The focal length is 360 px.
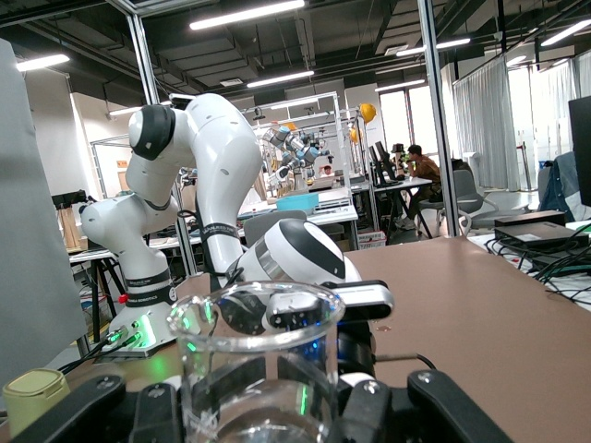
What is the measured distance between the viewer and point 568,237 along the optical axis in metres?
1.081

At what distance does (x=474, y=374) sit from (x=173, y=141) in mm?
672

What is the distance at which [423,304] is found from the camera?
916 mm

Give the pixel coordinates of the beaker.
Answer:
(259,365)

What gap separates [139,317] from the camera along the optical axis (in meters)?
0.900

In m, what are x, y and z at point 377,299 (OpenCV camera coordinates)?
(0.074, 0.071, 0.333)

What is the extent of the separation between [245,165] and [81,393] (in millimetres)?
503

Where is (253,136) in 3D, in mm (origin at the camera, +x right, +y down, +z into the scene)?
(-75, -149, 613)

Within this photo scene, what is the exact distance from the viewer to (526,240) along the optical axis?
1126 mm

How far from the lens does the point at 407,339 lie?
761 mm

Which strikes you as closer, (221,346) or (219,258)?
(221,346)

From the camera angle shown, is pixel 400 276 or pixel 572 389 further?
pixel 400 276

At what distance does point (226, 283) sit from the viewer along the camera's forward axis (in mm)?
517

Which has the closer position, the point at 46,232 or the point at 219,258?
the point at 219,258

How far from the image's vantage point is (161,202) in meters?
0.837

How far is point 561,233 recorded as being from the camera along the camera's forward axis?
1.125 m

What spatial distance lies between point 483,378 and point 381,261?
74.1cm

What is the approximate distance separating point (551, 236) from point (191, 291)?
4.131 ft
